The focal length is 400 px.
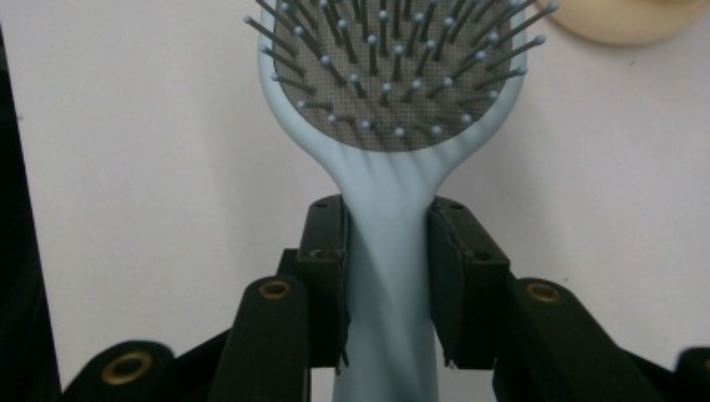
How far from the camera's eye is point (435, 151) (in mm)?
89

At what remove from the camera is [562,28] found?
21.5cm

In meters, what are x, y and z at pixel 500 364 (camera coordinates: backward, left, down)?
(-0.070, -0.026, 0.029)

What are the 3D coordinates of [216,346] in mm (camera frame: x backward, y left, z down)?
(-64, 23, 24)

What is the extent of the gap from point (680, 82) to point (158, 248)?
0.279 meters

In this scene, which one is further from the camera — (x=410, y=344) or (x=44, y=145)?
(x=44, y=145)

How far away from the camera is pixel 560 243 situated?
0.189 meters

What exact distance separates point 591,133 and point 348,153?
169 mm

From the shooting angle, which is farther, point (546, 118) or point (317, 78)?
point (546, 118)

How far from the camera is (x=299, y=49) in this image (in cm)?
8.7

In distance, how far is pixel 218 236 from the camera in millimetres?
181

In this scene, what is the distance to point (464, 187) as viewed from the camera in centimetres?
19.3

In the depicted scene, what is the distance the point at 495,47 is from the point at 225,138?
0.139 m

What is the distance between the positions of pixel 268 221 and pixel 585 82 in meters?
0.179

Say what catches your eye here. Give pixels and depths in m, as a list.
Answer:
- light blue hairbrush [386,243]: 0.087 m

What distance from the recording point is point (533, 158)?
0.649ft

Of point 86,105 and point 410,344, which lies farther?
point 86,105

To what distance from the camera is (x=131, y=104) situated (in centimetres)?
19.2
